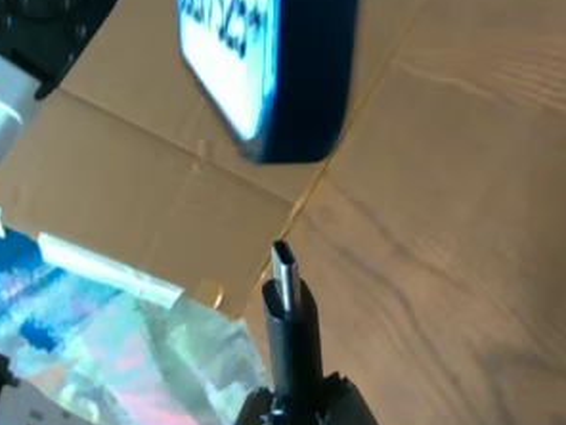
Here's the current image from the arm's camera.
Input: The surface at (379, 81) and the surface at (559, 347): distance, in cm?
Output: About 57.0 centimetres apart.
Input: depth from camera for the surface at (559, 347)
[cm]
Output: Estimated at 46.9 centimetres.
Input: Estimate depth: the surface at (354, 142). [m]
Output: The camera is 0.927 metres from the surface at (354, 142).
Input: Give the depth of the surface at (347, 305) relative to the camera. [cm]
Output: Approximately 75.4 centimetres.
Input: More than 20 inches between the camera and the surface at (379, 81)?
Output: yes
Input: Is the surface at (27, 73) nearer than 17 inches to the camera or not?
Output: yes
